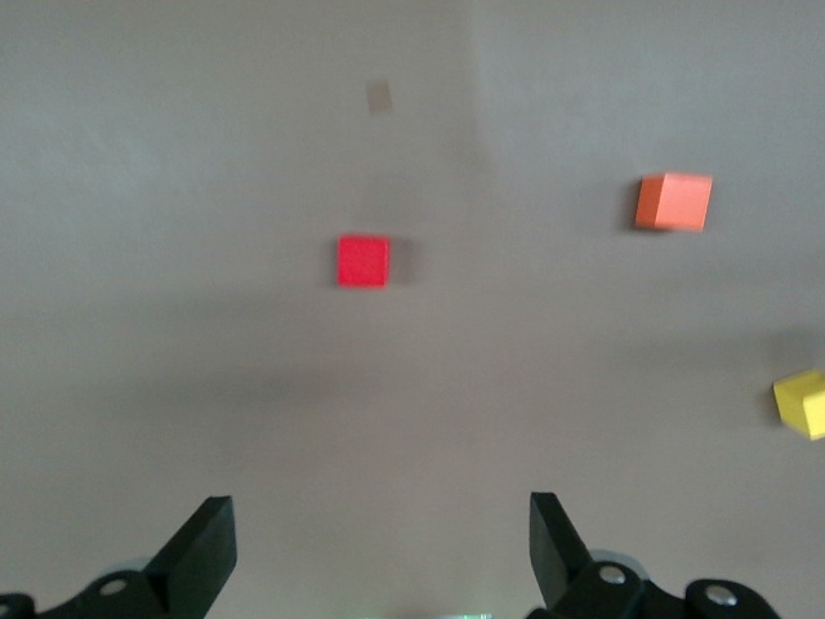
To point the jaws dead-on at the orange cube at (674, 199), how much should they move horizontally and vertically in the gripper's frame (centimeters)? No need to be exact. right: 26 / up: 15
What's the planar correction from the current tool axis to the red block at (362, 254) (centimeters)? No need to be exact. left: 4 / up: 9
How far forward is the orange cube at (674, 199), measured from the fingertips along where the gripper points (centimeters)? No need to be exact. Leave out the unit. 33
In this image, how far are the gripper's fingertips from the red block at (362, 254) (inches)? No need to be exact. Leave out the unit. 14
